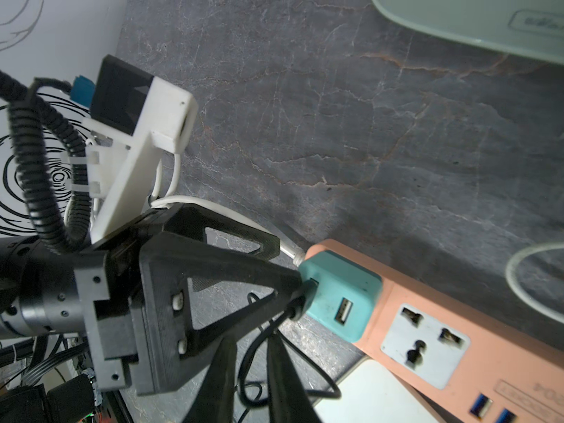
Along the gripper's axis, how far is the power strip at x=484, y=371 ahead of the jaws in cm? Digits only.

1.1

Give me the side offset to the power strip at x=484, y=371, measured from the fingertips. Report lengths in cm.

11.6 to the right

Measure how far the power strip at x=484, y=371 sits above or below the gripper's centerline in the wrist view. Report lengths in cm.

3.2 down

